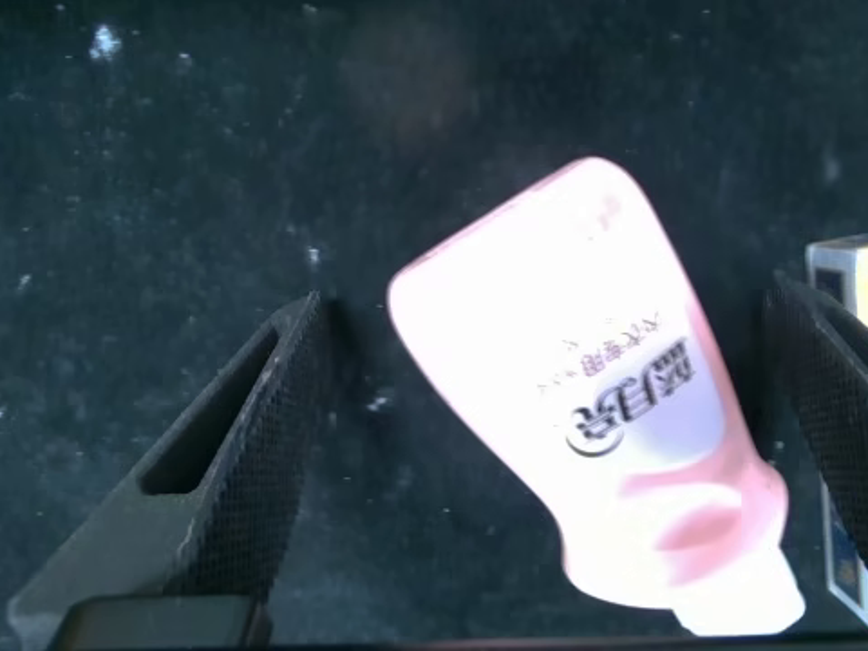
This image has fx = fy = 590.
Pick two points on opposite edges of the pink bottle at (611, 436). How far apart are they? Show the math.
Real size ≈ 4.5 cm
Edge pixels: (530, 487), (723, 366)
Size in pixels = √((723 − 530)² + (487 − 366)²) = 228 px
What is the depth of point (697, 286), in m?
0.14
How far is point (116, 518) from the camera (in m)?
0.07
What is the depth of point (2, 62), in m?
0.11
